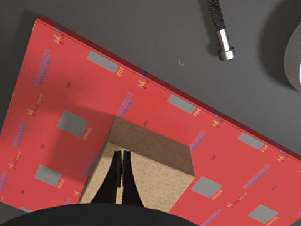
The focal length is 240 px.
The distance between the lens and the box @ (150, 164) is 0.14 m.
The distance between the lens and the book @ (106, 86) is 0.15 m.
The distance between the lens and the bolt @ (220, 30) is 0.14 m.
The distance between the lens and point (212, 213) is 0.20 m.
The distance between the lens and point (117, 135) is 0.14 m.
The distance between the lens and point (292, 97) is 0.16 m.
